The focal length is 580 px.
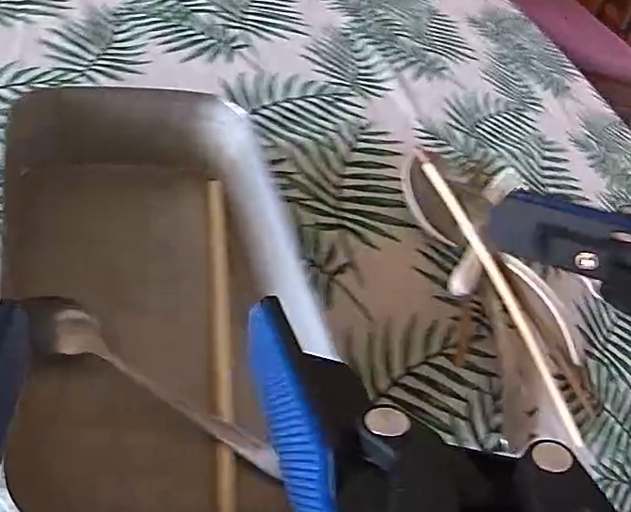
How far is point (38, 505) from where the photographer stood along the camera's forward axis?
18.6cm

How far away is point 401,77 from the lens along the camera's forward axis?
18.83 inches

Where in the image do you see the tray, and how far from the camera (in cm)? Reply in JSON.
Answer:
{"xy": [241, 139], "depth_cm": 28.5}

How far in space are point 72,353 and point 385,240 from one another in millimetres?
193

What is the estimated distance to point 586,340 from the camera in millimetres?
361

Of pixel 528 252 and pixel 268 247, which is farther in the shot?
pixel 268 247

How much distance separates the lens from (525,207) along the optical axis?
7.20 inches

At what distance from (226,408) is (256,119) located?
0.202 m

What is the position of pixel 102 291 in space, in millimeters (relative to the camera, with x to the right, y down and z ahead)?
(-96, 18, 252)

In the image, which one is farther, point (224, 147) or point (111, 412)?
point (224, 147)

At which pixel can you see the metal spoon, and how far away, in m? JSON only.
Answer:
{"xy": [70, 331], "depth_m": 0.227}

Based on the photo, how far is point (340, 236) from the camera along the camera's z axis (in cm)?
33.4

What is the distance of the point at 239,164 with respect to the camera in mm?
293

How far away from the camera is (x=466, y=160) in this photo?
0.434 metres

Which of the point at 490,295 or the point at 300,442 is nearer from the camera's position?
the point at 300,442

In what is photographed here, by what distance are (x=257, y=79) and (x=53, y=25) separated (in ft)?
0.513

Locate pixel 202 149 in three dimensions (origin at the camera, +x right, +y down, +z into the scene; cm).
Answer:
(-6.0, -5.7, 30.3)

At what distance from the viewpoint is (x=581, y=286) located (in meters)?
0.394

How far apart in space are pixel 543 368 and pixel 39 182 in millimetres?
297
